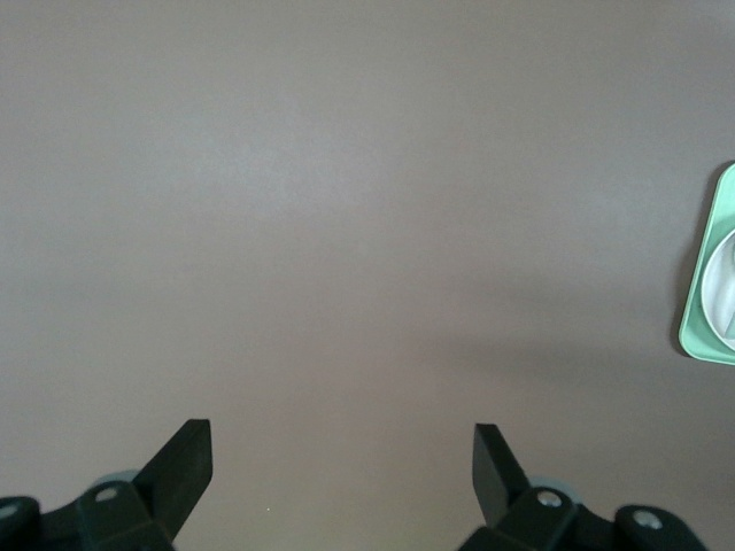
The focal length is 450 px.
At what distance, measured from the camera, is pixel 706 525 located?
62.8 centimetres

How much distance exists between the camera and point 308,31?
589 millimetres

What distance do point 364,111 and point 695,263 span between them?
1.590 ft

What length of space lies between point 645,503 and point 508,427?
0.739 ft

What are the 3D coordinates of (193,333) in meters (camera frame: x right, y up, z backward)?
(-0.262, -0.078, -0.656)

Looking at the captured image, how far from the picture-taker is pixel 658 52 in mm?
558

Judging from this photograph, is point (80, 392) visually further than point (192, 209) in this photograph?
Yes

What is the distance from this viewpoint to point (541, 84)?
0.574m

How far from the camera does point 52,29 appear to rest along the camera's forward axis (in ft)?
2.019

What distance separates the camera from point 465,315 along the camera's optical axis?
62.0 centimetres

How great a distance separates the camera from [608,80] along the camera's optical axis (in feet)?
1.860

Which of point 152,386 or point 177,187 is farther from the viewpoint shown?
point 152,386

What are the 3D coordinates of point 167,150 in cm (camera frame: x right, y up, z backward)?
(-28.8, 18.3, -62.5)

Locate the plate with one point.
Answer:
[722, 288]

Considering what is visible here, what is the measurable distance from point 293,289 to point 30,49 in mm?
499

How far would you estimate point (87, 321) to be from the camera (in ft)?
2.189

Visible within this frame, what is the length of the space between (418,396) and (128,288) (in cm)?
45.6
